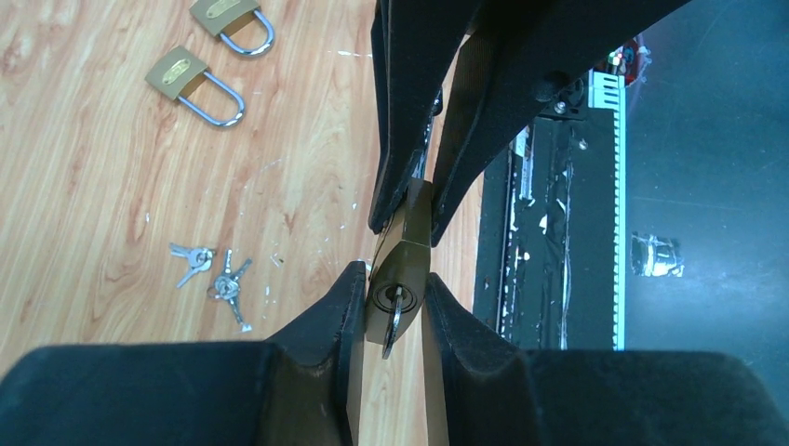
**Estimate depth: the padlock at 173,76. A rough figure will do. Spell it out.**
Eighteen inches.

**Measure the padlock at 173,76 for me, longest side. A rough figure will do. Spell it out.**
Four inches.

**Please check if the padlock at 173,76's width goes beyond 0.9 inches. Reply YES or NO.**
YES.

